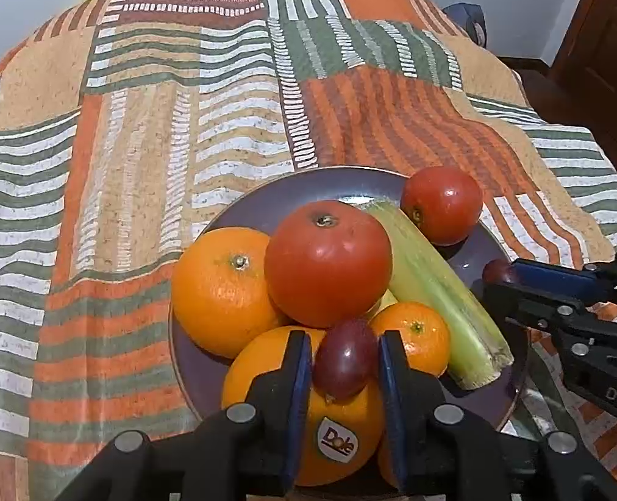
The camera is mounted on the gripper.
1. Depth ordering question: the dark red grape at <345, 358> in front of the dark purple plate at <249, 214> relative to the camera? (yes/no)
yes
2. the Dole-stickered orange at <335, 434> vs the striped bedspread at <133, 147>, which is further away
the striped bedspread
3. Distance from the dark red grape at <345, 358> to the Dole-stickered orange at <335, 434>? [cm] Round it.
3 cm
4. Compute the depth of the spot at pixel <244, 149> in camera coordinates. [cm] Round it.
26 cm
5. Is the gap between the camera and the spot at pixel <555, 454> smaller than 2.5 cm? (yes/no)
no
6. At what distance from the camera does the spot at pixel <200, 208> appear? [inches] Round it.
9 in
